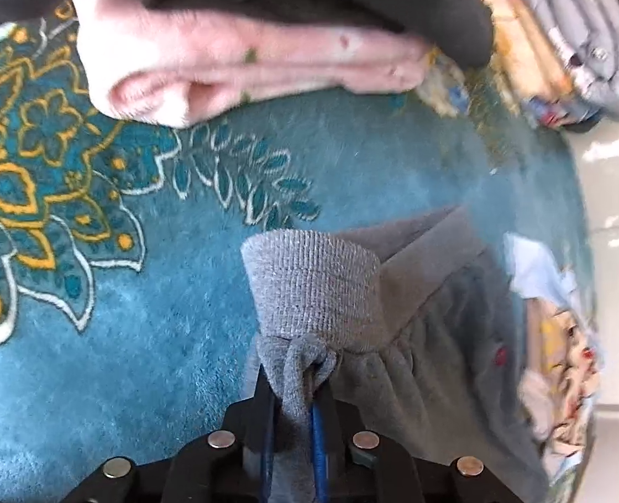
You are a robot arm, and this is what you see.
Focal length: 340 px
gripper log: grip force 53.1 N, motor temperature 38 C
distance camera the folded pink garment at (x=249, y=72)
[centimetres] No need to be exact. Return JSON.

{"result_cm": 18}

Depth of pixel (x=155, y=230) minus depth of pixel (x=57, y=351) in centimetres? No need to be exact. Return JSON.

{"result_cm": 4}

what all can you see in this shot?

A black gripper, a grey garment with a ribbed band, a folded pink fabric item, a dark item, and other piles of clothes or fabric on a patterned blue-teal cloth.

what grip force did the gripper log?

53.1 N

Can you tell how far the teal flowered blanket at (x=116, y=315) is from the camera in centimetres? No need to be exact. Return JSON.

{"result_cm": 14}

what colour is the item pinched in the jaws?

It's grey.

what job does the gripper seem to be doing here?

It looks like it's handling laundry, probably folding or sorting clothes.

